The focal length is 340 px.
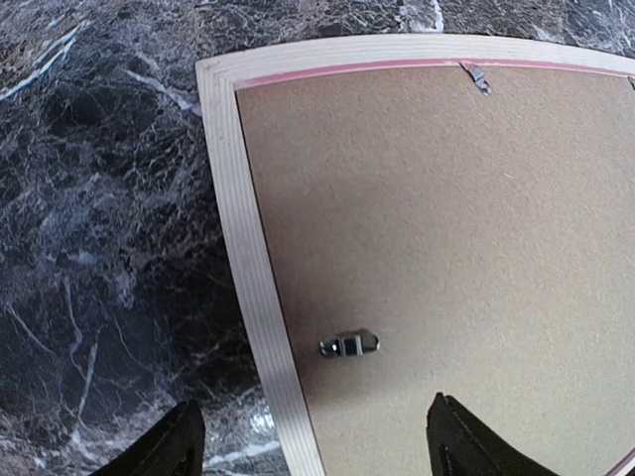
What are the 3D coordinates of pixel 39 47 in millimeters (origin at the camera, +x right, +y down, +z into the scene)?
(-155, -110, 130)

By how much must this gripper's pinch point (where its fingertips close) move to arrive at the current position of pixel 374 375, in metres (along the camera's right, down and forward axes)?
(0.026, 0.005, 0.046)

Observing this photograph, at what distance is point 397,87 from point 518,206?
84 mm

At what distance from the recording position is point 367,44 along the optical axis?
14.5cm

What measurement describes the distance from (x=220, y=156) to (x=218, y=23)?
0.073 meters

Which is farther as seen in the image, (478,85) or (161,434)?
(478,85)

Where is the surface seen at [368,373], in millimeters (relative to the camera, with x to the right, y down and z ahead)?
(26, 58, 138)

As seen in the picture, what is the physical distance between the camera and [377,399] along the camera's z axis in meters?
0.138

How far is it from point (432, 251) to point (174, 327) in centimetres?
11.7

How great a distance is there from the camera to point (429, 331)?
0.142 m

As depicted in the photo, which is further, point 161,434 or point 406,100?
point 406,100

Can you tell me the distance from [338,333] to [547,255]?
118 mm

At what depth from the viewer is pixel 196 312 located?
0.452 feet

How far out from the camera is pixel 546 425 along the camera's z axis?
14.6 centimetres

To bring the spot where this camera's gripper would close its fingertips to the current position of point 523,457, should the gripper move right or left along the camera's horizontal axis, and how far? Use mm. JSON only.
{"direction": "right", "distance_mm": 44}

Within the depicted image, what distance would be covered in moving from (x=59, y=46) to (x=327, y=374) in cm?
22.0

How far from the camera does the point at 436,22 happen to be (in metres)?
0.153

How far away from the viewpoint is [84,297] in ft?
0.433

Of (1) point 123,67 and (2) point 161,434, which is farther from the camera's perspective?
(1) point 123,67

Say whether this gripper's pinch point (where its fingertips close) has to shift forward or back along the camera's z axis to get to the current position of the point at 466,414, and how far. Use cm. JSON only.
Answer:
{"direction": "back", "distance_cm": 1.7}

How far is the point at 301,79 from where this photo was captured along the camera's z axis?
5.56 inches

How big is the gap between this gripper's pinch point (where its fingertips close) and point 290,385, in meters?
0.043

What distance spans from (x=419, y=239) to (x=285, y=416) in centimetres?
9.6

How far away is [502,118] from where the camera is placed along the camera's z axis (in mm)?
150

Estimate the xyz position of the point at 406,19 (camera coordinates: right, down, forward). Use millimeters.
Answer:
(52, -118, 152)
